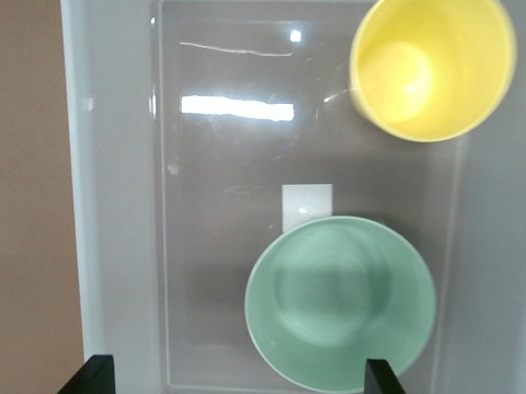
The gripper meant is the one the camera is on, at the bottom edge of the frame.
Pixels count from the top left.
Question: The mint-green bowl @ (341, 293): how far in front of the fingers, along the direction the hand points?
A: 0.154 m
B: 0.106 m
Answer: A

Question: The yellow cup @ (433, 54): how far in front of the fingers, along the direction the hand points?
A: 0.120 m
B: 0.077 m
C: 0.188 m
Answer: A

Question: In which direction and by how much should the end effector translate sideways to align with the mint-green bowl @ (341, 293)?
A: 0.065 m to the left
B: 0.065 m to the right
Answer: B

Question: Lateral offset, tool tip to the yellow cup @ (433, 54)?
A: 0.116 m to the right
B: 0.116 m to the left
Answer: A

